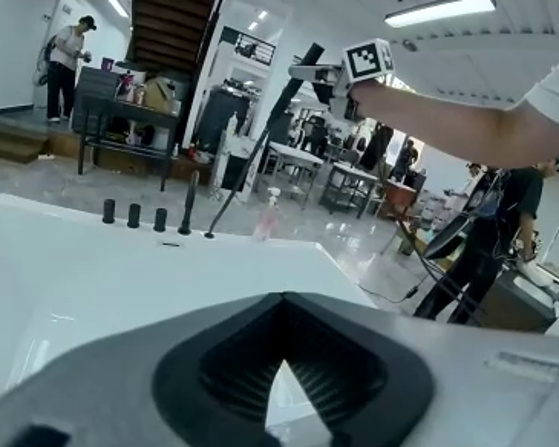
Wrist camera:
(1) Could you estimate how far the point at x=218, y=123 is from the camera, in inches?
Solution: 113.1 in
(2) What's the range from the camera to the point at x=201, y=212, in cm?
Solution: 235.9 cm
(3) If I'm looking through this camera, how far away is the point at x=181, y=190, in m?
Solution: 2.627 m
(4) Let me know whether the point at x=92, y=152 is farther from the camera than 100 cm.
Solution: yes
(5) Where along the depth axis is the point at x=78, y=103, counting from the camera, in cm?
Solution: 204.0 cm
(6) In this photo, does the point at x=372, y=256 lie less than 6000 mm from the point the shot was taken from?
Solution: yes
